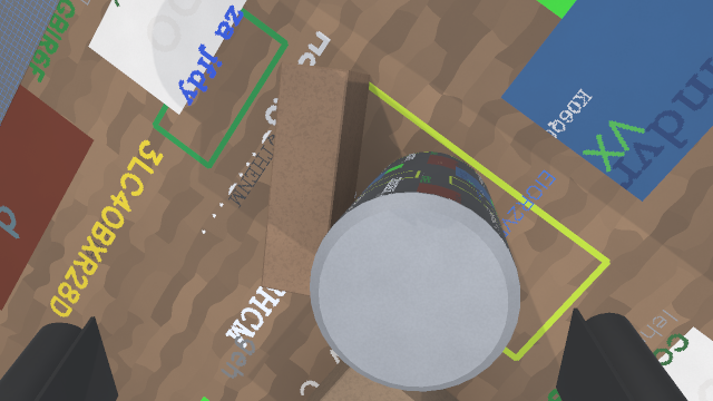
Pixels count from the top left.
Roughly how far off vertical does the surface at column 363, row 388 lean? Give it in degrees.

90 degrees.

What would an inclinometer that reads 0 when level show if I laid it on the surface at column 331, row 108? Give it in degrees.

0 degrees.

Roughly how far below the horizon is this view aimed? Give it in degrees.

74 degrees.

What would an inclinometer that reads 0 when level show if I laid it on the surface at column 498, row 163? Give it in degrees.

0 degrees.

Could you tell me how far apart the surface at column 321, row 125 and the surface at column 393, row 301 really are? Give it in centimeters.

9 cm.

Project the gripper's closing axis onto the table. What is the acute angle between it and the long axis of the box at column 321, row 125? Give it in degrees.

82 degrees.

